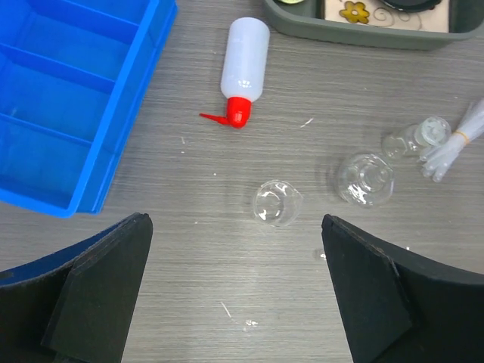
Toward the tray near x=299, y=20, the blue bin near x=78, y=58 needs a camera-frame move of 321 millimeters right, 40 millimeters up and 26 millimeters back.
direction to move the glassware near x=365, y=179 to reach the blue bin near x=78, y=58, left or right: left
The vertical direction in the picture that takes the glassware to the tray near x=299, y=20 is up.
